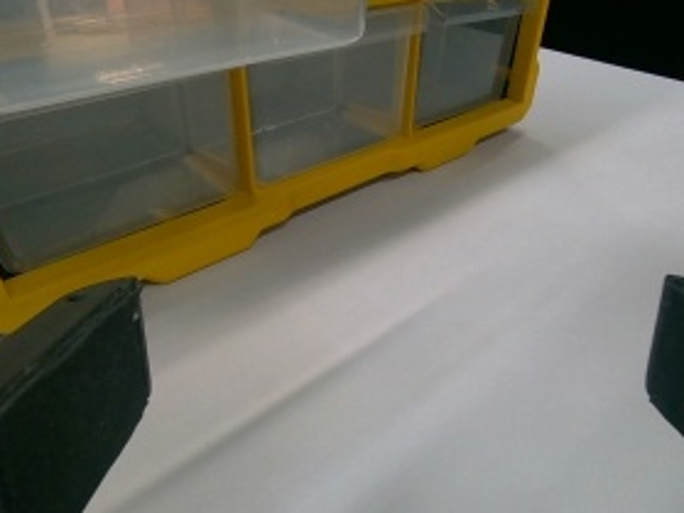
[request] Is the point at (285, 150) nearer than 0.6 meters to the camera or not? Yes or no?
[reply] yes
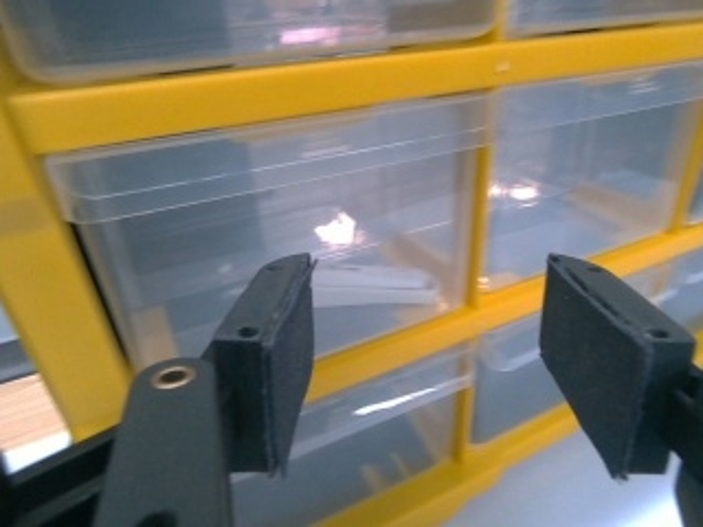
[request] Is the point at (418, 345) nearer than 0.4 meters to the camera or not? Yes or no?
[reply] yes
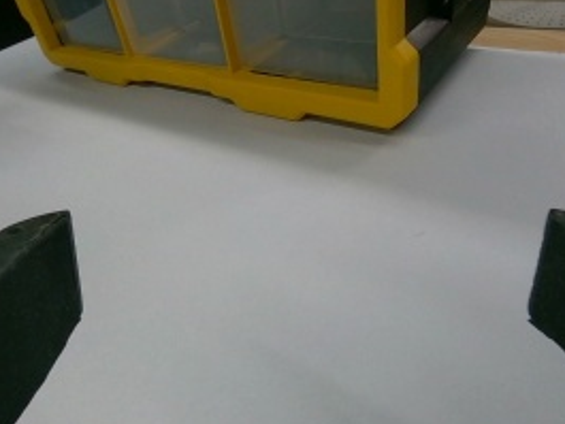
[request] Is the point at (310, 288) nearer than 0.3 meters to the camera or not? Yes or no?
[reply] yes
